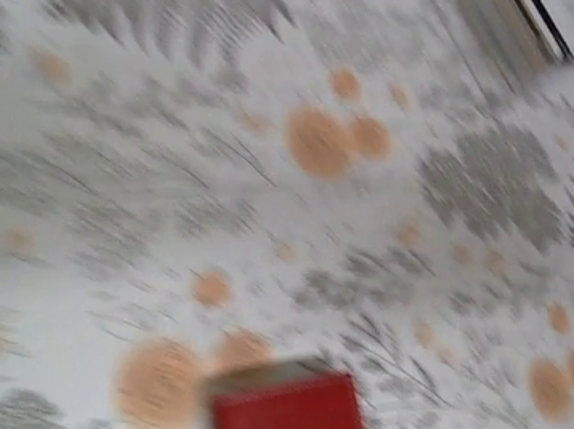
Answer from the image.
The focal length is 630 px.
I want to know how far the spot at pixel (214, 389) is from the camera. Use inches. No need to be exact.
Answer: 11 inches
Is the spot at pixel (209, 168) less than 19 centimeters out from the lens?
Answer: No
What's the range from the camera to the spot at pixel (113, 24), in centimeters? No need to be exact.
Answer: 34 centimeters
